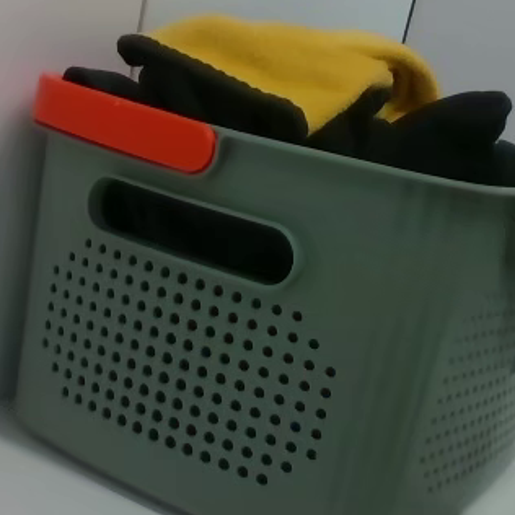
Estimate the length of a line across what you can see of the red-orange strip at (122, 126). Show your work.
Actual size ≈ 2.4 cm
Edges: (116, 149), (131, 101)
Apparent size = √((131 - 116)² + (149 - 101)²) = 50 px
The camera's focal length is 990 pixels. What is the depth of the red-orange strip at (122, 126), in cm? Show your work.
Distance from the camera = focal length × actual size / apparent size = 990 × 2.4 / 50 = 47.5 cm
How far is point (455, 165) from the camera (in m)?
0.468
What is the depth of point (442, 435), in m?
0.484
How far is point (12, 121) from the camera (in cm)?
52.5
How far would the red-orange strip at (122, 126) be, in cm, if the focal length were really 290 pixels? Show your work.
Distance from the camera = focal length × actual size / apparent size = 290 × 2.4 / 50 = 13.9 cm
